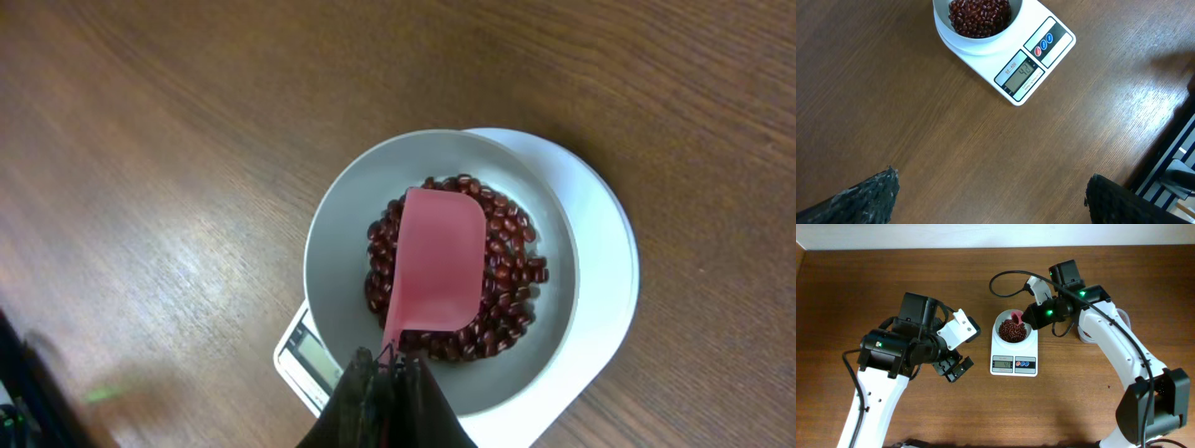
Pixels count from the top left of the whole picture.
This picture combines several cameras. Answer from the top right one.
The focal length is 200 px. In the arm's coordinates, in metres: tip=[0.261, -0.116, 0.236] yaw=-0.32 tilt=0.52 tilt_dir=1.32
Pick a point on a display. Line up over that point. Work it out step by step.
Display: at (1021, 74)
Going straight down, the gripper lands at: (1000, 141)
Gap right in the image ≈ 0.033 m
Gap up in the image ≈ 0.110 m
Image right, in the arm's axes = (cos(yaw), sin(yaw)) = (cos(-0.32), sin(-0.32)) = (0.949, -0.315)
Image up, in the arm's axes = (-sin(yaw), cos(yaw)) = (0.315, 0.949)
Move = gap right * image right + gap up * image up = 0.033 * (0.949, -0.315) + 0.110 * (0.315, 0.949) = (0.066, 0.094) m
Target = tip + move = (0.261, -0.116) + (0.066, 0.094) = (0.327, -0.022) m
Distance to move = sqrt(0.066^2 + 0.094^2) = 0.115 m
Lined up before the move (within 0.02 m)? 0.115 >= 0.02, so no
